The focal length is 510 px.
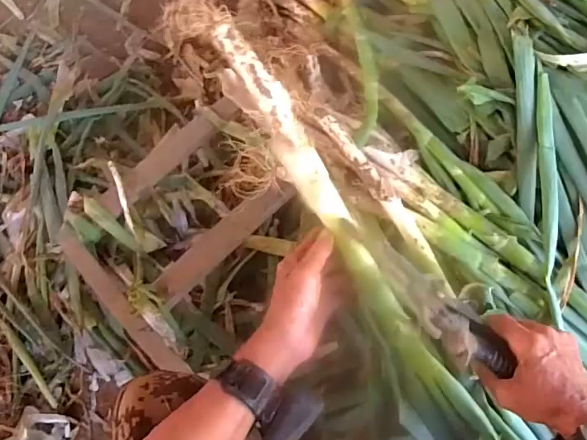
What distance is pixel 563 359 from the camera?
0.41 m

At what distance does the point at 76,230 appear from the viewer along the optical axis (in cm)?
72.3

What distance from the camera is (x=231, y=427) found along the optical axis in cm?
42.0

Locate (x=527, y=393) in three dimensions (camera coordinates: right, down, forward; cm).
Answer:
(21.1, 16.2, 41.4)

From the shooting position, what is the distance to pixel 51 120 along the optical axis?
3.724 feet

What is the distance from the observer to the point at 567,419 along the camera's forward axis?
1.254 feet

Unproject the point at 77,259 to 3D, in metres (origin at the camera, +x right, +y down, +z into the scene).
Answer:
(-0.326, 0.058, 0.715)

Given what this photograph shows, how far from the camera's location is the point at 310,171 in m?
0.50

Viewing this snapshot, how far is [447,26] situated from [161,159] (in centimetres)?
47.2

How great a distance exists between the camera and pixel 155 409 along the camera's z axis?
44.6cm

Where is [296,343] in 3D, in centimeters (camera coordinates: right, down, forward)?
(0.2, 11.5, 46.9)

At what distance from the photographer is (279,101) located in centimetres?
49.5

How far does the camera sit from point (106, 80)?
1277mm
